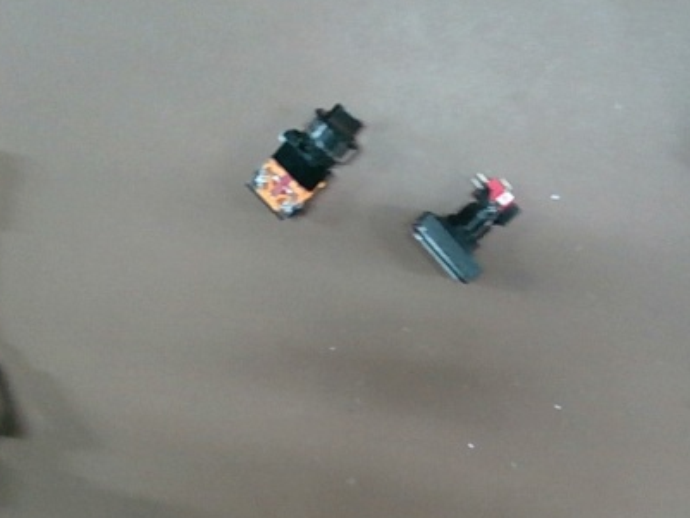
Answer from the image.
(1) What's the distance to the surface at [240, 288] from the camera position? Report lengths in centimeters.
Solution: Around 47.4cm
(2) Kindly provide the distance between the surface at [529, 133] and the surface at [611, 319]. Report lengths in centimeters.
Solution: Around 13.5cm
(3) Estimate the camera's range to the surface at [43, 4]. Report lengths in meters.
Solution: Around 0.461m
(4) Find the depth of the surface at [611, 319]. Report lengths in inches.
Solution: Around 17.1in
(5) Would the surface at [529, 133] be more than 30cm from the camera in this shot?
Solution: Yes
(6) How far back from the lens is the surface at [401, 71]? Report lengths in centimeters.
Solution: Around 43.0cm
